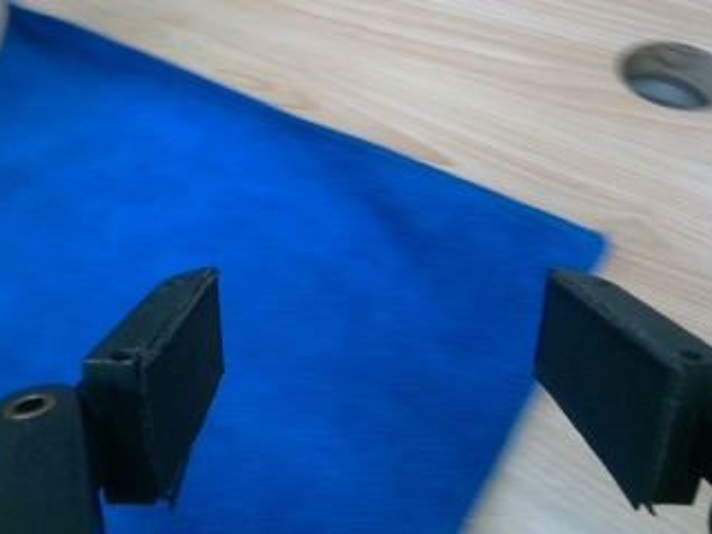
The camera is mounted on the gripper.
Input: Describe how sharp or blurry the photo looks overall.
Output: The photo is soft and somewhat blurry.
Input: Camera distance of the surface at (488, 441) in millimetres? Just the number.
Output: 146
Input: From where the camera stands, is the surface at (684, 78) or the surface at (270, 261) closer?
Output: surface at (270, 261)
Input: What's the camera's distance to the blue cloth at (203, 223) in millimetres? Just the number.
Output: 190
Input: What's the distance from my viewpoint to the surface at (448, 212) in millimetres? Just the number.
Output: 189
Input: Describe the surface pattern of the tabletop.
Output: The tabletop has a light wood-grain pattern.
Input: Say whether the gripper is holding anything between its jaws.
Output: No, it isn't.
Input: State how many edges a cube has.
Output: Twelve edges
